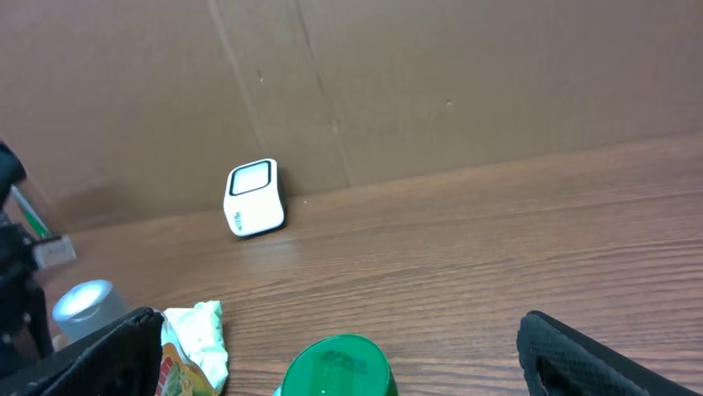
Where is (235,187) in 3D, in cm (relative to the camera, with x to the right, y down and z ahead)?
(-18.7, -1.5, 59.0)

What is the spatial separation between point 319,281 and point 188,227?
1.256ft

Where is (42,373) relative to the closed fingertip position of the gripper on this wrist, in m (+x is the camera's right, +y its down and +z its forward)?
(-0.051, -0.006, -0.036)

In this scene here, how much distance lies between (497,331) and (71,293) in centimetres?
30.6

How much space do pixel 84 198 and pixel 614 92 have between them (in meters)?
1.06

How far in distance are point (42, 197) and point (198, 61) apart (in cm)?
58.5

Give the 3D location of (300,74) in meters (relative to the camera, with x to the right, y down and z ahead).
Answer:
(-0.079, -0.202, 0.587)

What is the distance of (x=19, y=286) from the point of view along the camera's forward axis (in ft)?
0.99

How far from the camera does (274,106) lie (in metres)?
0.62

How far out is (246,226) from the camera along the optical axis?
565 millimetres

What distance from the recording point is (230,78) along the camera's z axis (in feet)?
2.02

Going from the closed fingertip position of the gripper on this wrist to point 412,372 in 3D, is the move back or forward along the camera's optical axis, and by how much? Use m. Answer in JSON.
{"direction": "forward", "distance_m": 0.192}

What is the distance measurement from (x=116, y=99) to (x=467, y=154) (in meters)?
0.66

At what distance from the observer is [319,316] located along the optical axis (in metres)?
0.38

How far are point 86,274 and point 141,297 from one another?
0.20m

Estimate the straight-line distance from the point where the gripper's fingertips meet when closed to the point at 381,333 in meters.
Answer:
0.26

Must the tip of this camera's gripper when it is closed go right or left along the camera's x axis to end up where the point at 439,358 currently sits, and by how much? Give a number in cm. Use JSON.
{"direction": "right", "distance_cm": 7.5}

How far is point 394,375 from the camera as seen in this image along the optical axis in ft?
0.95

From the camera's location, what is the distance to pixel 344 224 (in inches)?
21.14

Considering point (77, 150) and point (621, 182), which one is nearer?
point (621, 182)

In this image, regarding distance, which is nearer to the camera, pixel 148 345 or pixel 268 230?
pixel 148 345

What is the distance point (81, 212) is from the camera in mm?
849

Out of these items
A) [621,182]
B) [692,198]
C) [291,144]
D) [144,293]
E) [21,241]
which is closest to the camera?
[21,241]

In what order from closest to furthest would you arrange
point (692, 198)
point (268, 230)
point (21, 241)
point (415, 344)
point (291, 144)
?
point (415, 344) < point (21, 241) < point (692, 198) < point (268, 230) < point (291, 144)

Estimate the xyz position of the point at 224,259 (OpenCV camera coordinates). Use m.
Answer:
(-0.187, 0.094, 0.538)

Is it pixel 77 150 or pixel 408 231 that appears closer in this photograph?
pixel 408 231

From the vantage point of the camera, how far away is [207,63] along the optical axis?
23.99 inches
